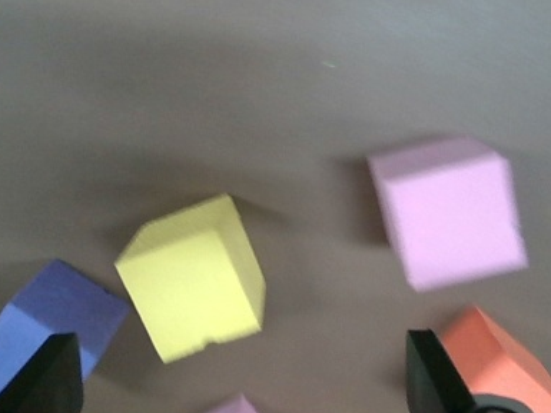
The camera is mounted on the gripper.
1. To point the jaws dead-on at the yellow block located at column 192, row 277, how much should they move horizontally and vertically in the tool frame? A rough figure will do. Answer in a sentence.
To line the gripper up with the yellow block located at column 192, row 277 in its own frame, it should move 3 cm left and 3 cm down.
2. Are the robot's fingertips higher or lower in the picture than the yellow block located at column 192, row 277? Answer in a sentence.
The robot's fingertips are lower in the picture.
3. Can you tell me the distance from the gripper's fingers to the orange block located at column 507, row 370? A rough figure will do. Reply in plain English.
Straight-line range from the fingertips to the orange block located at column 507, row 370: 20 cm.
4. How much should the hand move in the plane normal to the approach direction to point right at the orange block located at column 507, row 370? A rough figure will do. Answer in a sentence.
The in-plane displacement from the gripper axis to the orange block located at column 507, row 370 amounts to 14 cm right and 8 cm down.
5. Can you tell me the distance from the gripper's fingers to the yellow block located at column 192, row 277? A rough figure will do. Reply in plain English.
Straight-line range from the fingertips to the yellow block located at column 192, row 277: 13 cm.
